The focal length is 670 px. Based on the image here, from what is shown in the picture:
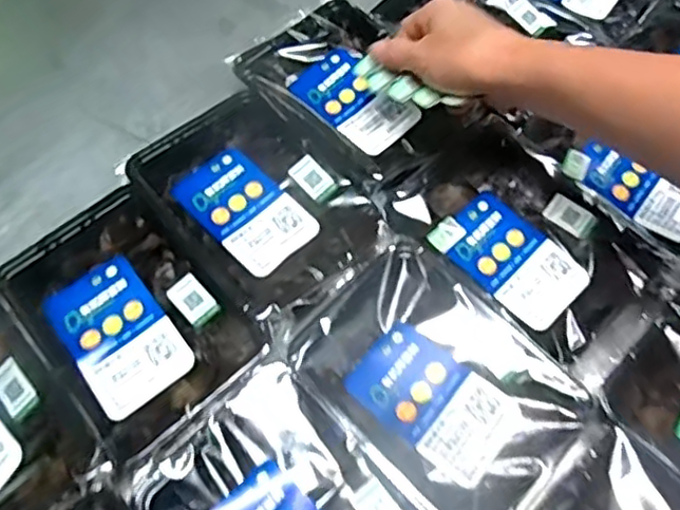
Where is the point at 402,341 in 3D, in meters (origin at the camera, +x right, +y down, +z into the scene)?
(0.042, 0.056, 0.445)

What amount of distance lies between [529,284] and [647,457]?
0.415ft

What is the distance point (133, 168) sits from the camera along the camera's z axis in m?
0.499

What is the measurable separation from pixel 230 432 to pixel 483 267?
0.198 meters

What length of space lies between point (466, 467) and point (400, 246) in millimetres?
150

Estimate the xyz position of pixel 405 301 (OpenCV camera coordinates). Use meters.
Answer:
(0.045, 0.030, 0.456)

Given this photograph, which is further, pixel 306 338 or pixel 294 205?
pixel 294 205

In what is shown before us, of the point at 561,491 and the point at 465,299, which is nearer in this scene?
the point at 561,491

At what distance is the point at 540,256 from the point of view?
18.41 inches

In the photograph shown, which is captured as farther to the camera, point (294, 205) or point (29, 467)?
point (294, 205)

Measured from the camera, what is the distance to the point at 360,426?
0.422 m

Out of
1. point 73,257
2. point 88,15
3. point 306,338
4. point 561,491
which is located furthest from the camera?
point 88,15

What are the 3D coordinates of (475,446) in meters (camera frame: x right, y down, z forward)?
(0.082, 0.113, 0.411)

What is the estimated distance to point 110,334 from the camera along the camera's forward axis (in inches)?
17.89

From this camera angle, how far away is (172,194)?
495 mm

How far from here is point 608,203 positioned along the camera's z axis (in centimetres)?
47.2

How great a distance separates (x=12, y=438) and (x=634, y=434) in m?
0.375

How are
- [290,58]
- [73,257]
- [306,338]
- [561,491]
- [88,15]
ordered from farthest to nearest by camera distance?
1. [88,15]
2. [290,58]
3. [73,257]
4. [306,338]
5. [561,491]

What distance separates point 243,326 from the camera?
45.9 centimetres

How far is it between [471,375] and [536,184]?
0.155 meters

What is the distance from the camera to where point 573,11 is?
0.572 meters

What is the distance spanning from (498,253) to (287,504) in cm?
21.3

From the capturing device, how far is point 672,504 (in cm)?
39.4
